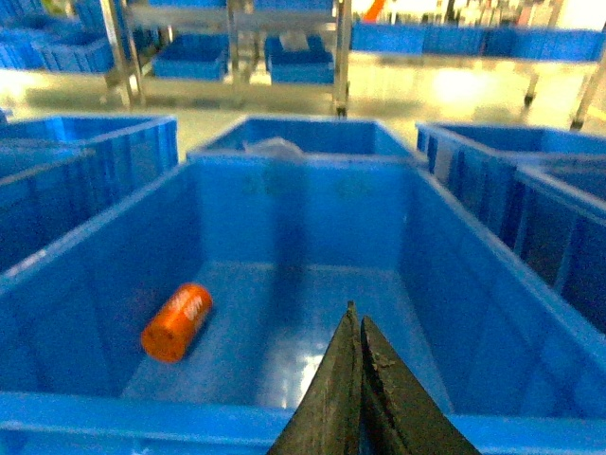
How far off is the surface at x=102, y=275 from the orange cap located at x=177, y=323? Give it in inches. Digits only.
4
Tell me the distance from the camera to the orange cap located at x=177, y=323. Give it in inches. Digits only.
15
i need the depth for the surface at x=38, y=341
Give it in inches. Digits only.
9
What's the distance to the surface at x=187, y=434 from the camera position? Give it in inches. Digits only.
5
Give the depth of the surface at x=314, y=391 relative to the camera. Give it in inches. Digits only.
3
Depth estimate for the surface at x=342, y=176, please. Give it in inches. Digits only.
20
